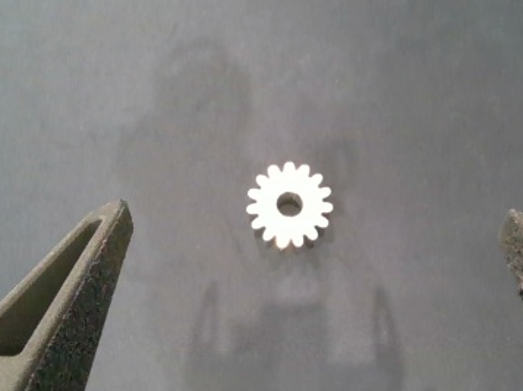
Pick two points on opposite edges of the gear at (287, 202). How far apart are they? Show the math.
Physical span ≈ 4.8 cm
Edge pixels: (262, 174), (317, 235)
Span in pixels = √((317 − 262)² + (235 − 174)²) = 82 px
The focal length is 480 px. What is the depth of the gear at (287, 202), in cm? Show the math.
Depth = focal length × physical span ÷ span in pixels = 480 × 4.8 ÷ 82 = 28.1 cm
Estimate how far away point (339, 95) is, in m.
0.320
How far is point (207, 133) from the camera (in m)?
0.315
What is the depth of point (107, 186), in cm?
31.0
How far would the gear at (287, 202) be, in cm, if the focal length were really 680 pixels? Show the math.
Depth = focal length × physical span ÷ span in pixels = 680 × 4.8 ÷ 82 = 39.8 cm
